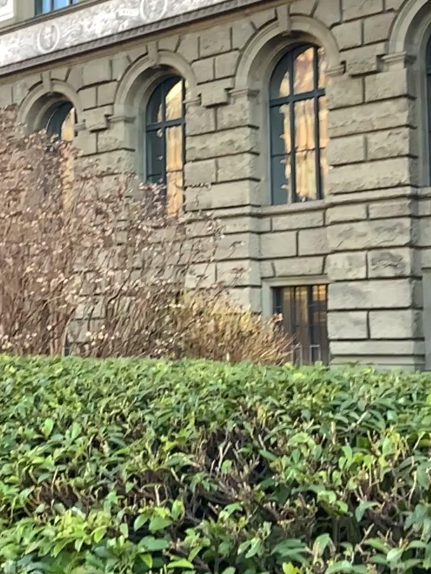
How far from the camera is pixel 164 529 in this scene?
2.88 metres

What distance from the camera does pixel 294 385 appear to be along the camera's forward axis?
375cm

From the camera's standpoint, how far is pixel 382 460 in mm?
2839

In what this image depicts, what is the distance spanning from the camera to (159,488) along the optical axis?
3.10 meters

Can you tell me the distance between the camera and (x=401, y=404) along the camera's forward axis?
3305 mm

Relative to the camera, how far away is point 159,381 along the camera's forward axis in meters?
4.03
